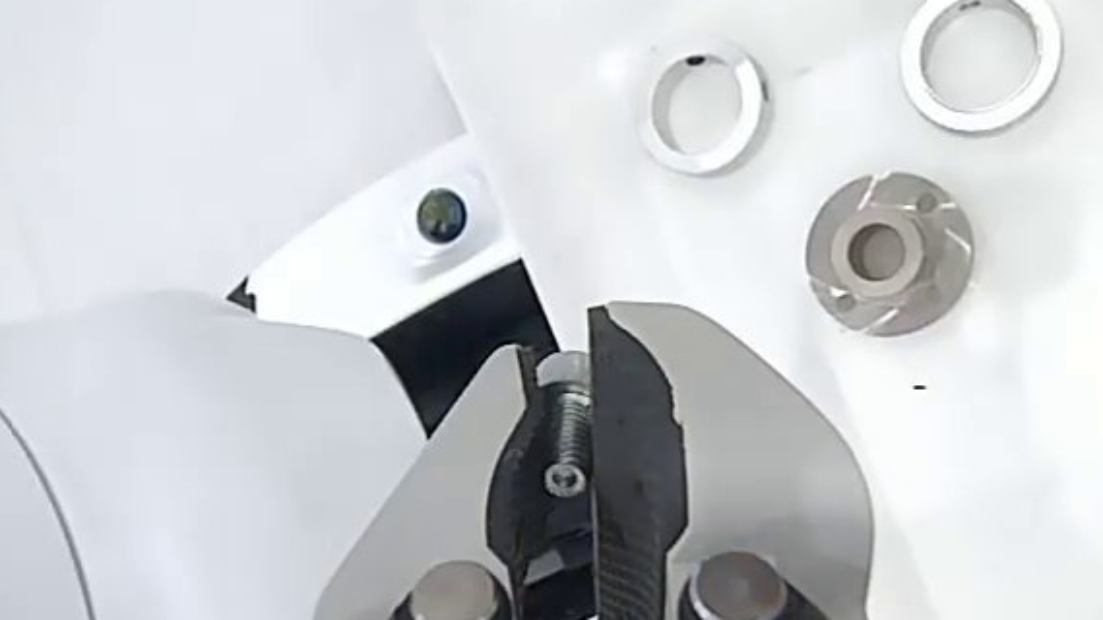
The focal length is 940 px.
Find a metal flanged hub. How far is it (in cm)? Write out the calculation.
Position in the image: (888, 245)
Edge pixels: (890, 173), (890, 334)
Apparent span = 334 - 173 = 161 px
Actual span: about 5.5 cm
Depth = focal length * actual span / apparent span = 940 * 5.5 / 161 = 32.1 cm
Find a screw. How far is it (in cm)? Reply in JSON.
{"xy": [578, 402], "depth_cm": 12.7}
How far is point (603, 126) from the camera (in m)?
0.368
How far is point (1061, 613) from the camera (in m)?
0.311
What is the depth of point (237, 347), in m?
0.402
